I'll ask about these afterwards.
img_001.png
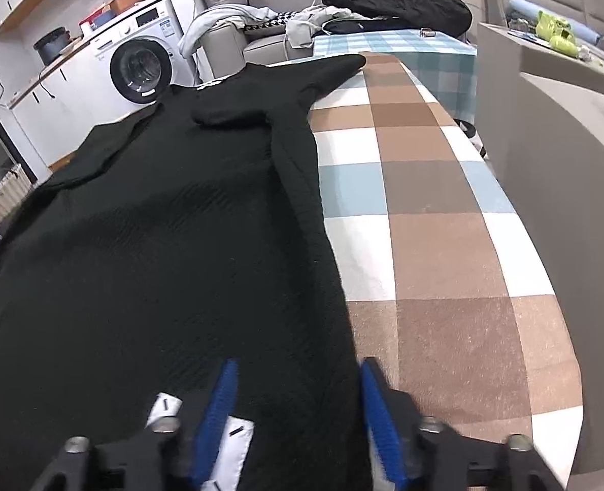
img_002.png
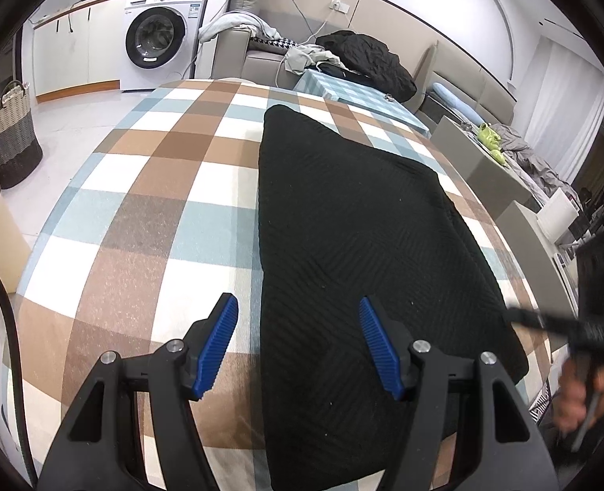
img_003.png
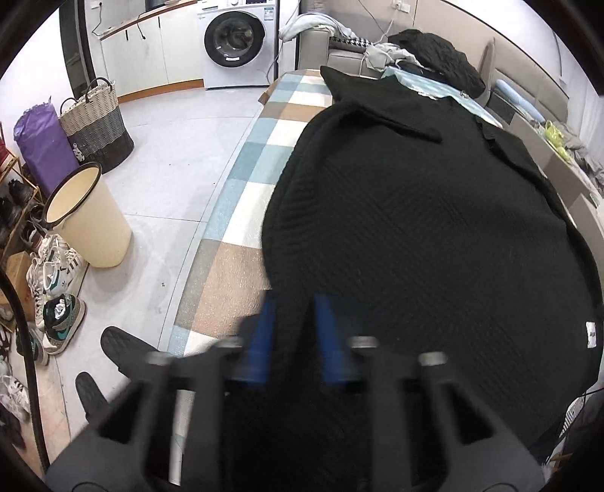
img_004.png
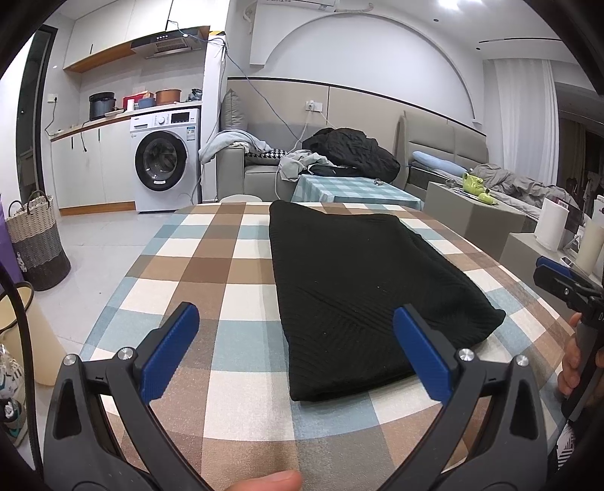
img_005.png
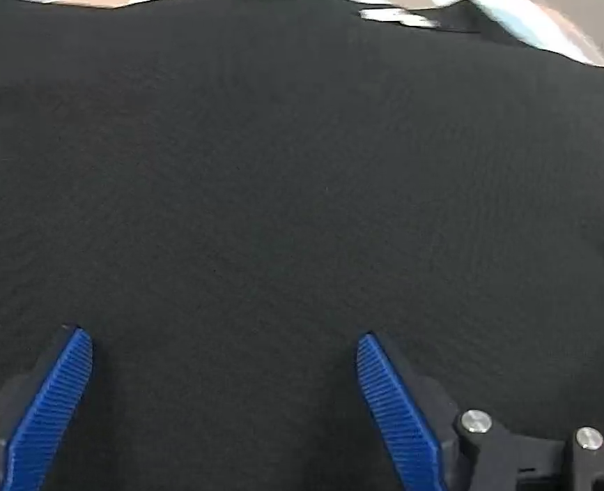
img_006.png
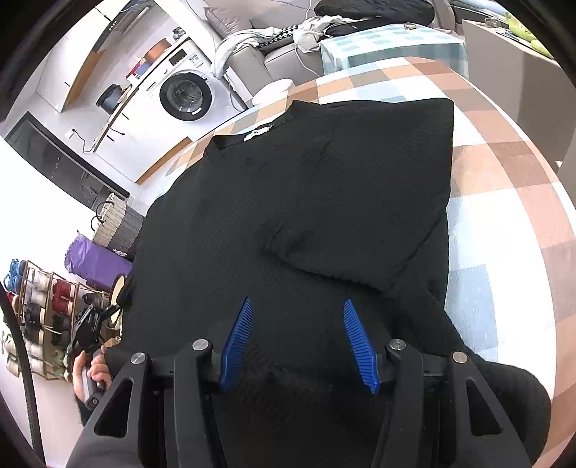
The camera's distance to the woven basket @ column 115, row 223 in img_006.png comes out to 1.151 m.
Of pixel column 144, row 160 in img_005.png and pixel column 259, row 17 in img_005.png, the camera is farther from pixel column 259, row 17 in img_005.png.
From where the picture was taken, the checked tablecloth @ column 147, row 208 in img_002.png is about 0.200 m away.
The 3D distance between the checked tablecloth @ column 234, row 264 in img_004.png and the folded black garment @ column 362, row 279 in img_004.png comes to 0.195 m.
